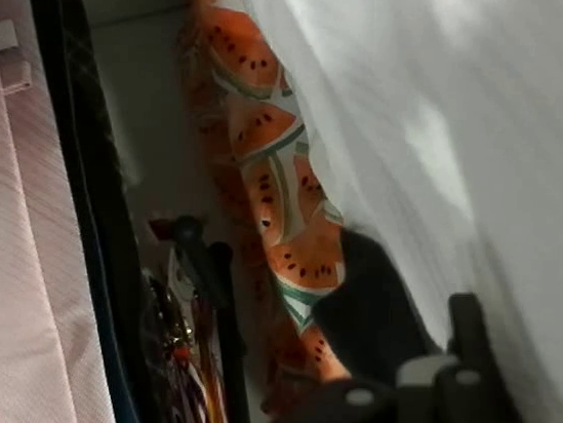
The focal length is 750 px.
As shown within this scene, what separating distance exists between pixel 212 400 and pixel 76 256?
0.41 m

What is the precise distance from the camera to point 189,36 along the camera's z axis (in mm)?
919

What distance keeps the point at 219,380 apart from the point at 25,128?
1.413 feet

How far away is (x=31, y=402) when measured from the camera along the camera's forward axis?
0.35 m

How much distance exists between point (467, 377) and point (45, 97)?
1.055 ft

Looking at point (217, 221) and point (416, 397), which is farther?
point (217, 221)

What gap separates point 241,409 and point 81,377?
16.16 inches

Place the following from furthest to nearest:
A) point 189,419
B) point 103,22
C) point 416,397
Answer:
point 103,22 → point 189,419 → point 416,397

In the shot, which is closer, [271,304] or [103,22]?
[271,304]

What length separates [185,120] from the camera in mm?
966

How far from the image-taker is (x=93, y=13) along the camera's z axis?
1011 millimetres

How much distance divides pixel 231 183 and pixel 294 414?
747 mm

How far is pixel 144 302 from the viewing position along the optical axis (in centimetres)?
70.2

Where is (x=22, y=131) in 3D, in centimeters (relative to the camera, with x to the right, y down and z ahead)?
(-12.4, -3.8, 38.8)

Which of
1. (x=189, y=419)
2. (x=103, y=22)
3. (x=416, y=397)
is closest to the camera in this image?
(x=416, y=397)

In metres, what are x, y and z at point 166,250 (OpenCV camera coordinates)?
(-0.123, 0.043, 0.844)

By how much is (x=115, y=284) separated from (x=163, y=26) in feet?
1.59

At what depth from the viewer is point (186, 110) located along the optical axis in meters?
0.97

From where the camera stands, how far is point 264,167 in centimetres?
75.8

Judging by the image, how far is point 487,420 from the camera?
0.354 feet

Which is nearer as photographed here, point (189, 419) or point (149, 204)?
point (189, 419)

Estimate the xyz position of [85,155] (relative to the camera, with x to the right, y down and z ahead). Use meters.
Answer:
(-0.163, -0.046, 0.667)

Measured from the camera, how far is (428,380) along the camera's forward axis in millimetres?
130
